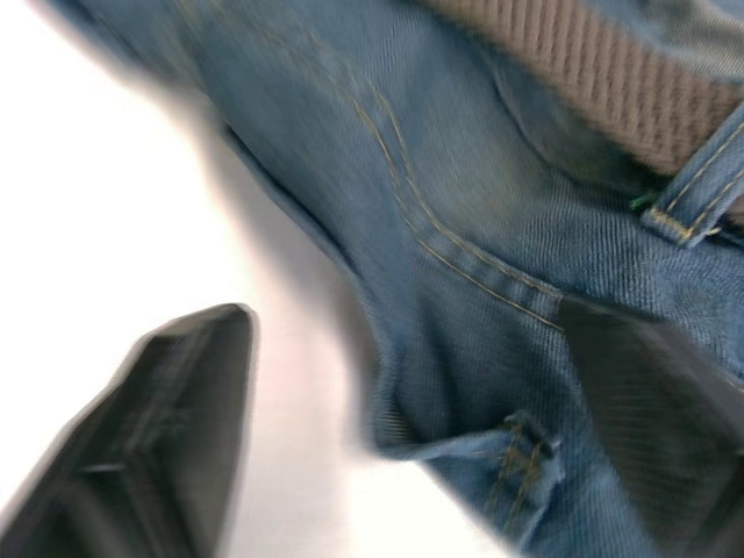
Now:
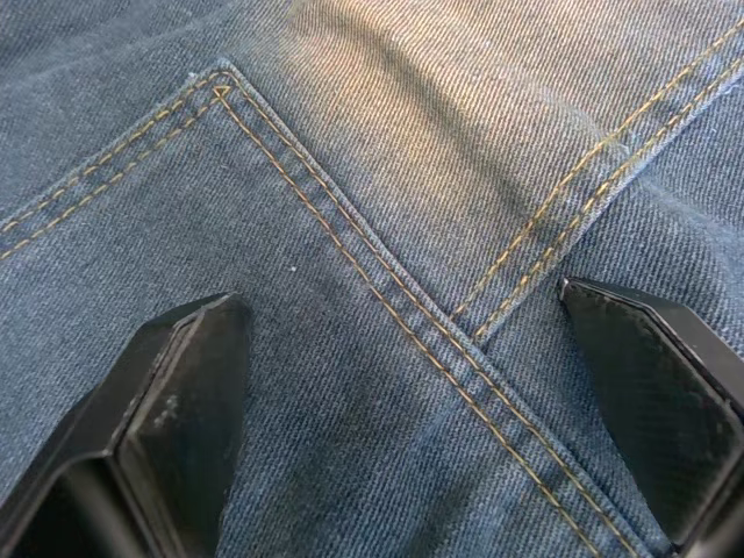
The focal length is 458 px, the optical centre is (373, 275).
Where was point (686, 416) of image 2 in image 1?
on the gripper
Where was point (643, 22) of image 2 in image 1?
out of view
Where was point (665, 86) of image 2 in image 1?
out of view
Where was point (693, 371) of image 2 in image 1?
on the gripper
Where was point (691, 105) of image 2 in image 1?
out of view
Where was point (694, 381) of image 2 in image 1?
on the gripper
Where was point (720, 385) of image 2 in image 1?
on the gripper
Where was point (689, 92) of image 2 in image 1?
out of view
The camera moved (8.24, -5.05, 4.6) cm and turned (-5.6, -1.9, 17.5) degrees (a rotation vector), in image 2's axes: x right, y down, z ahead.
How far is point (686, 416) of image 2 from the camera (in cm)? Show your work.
In image 1: it moves with the camera, so can't triangulate
Estimated depth ≈ 6.5 cm
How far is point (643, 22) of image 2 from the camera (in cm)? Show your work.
In image 1: out of view, so can't triangulate
Estimated depth ≈ 11.6 cm
